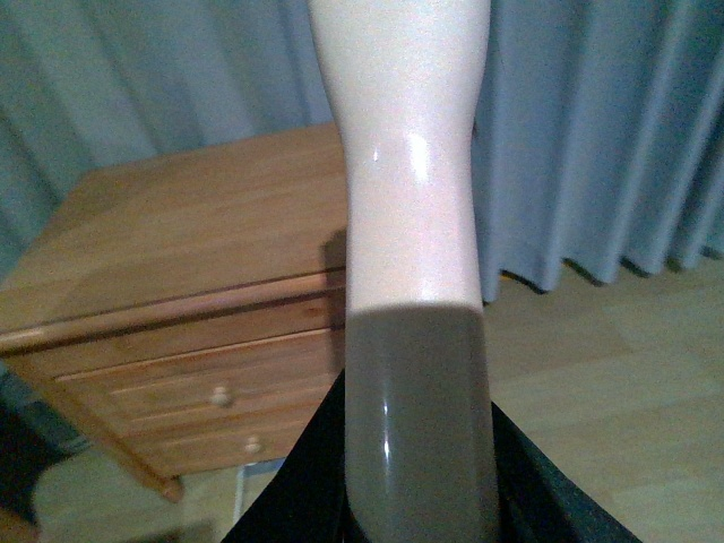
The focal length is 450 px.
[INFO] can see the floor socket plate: No.
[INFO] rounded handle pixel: (222, 397)
